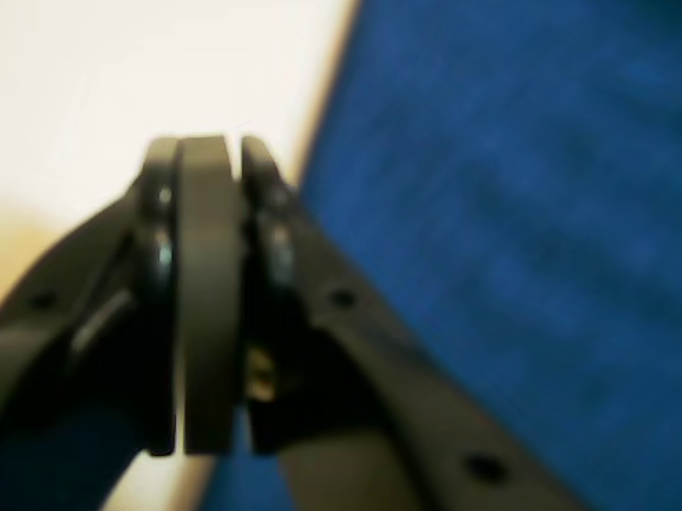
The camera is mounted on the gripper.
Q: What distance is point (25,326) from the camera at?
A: Close to 7.8 centimeters.
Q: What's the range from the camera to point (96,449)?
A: Estimated at 8.9 centimeters.
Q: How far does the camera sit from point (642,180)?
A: Approximately 18.0 centimeters.
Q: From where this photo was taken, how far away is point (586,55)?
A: It's 18.5 centimeters away.
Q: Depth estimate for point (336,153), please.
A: I'd say 18.1 centimeters.
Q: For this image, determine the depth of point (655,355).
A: Approximately 17.4 centimeters.
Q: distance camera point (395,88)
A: About 18.4 centimeters from the camera.
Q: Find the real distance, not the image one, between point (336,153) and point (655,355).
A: 8.1 centimeters or so.
